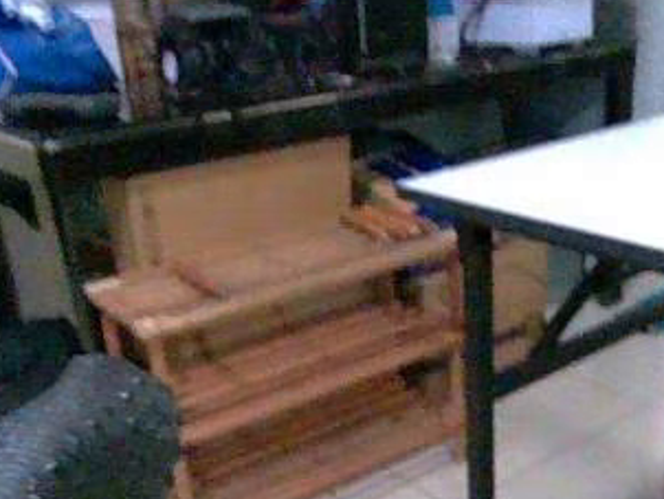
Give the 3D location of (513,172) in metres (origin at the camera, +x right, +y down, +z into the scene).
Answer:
(0.189, -0.079, 0.924)

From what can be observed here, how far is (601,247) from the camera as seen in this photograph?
2.423 ft

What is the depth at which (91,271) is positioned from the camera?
1.45m

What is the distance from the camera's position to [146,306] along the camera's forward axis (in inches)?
52.39

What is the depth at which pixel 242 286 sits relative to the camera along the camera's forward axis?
1.36 metres

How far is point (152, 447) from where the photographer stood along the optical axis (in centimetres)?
9.4

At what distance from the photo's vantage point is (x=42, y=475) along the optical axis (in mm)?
73

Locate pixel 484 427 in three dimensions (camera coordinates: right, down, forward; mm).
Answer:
(163, 190, 932)

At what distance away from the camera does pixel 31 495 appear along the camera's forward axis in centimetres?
7.1

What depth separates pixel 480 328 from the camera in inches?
35.73

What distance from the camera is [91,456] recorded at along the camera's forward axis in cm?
8.1
